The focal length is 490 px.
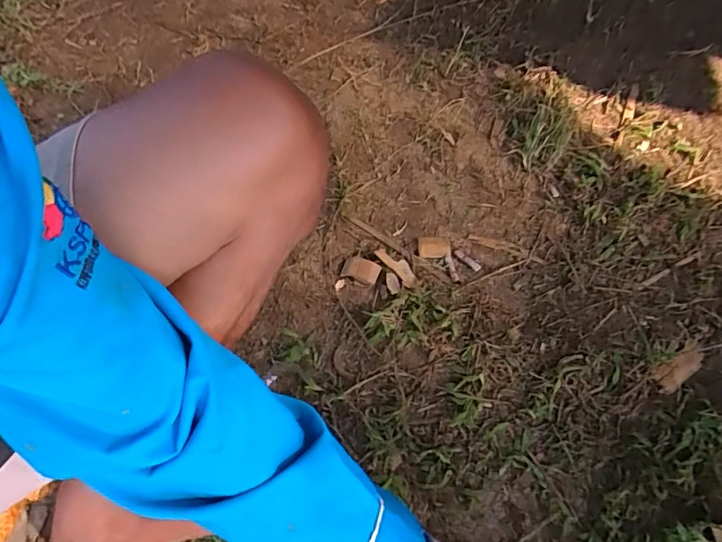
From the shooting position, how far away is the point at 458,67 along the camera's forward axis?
772mm

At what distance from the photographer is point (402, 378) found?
0.592 m

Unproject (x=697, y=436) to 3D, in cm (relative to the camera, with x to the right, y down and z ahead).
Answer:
(35.8, 17.6, 51.6)

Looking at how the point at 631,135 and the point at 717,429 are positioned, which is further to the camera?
the point at 631,135

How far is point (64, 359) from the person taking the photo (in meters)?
0.233

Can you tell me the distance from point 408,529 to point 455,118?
1.876 ft

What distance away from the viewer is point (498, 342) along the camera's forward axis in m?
0.589

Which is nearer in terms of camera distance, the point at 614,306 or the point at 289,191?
the point at 289,191

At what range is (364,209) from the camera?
688mm

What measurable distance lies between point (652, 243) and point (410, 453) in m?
0.413

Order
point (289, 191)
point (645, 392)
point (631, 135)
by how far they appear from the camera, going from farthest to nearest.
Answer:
1. point (631, 135)
2. point (645, 392)
3. point (289, 191)

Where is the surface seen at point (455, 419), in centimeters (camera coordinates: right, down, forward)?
(10.9, 17.2, 56.1)

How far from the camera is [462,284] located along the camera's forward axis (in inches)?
24.85

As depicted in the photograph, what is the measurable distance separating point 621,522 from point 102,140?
584mm

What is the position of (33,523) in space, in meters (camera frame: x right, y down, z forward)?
(-0.360, 0.277, 0.534)

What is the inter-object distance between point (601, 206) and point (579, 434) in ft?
0.999

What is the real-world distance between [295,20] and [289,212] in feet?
2.294

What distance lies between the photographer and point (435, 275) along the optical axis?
63.8 cm

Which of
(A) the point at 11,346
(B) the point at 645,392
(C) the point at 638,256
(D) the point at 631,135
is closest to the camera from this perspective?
(A) the point at 11,346

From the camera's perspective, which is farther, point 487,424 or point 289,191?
point 487,424

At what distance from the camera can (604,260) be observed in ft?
2.063

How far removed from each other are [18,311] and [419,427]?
44.9 cm

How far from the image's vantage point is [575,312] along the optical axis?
596 millimetres
